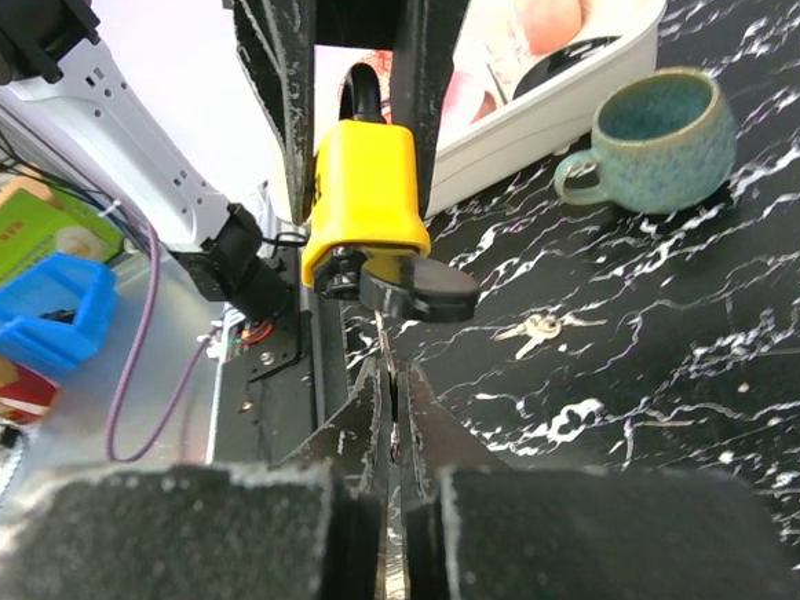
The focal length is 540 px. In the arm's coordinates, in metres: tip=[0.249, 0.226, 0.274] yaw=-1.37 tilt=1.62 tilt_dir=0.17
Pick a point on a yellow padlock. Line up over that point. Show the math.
Yellow padlock: pixel (364, 175)
Where the gripper would land: (595, 587)
Error right in the image ~ 0.013 m (measured parallel to the ground, though from here the point appears left of the landing spot)
Error up in the image ~ 0.023 m
Image right, in the arm's axes = (cos(yaw), sin(yaw)) = (cos(-1.37), sin(-1.37)) = (0.199, -0.980)
Image up, in the arm's axes = (-sin(yaw), cos(yaw)) = (0.980, 0.199)
Move = error right * image right + error up * image up = 0.013 * (0.199, -0.980) + 0.023 * (0.980, 0.199) = (0.025, -0.008) m
Target = tip + move = (0.249, 0.226) + (0.025, -0.008) = (0.274, 0.218) m
Length of the move = sqrt(0.025**2 + (-0.008)**2) = 0.026 m
Lined up before moving (within 0.02 m)? 0.026 >= 0.02, so no
